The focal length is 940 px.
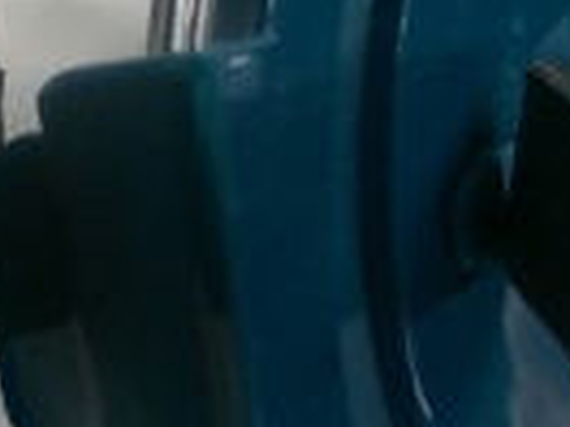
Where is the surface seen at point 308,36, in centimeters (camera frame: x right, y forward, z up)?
(0.2, 8.2, 1.6)

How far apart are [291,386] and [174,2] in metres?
0.036

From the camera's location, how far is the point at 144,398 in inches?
3.32

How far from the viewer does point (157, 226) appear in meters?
0.079

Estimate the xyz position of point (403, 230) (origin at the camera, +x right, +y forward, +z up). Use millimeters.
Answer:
(12, 96, -2)

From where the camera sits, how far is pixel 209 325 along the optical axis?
80 millimetres

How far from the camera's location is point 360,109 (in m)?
0.091

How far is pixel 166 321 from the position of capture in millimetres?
81

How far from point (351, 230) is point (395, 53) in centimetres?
1.8

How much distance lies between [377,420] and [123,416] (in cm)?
2.8

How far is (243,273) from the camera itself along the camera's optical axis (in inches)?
3.10

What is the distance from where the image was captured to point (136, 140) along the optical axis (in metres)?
0.077

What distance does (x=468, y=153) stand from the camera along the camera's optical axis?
107 mm

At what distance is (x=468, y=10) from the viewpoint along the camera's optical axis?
0.343ft

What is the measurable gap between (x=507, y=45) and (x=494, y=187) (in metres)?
0.017

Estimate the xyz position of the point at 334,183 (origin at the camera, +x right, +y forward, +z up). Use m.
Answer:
(0.004, 0.088, 0.003)
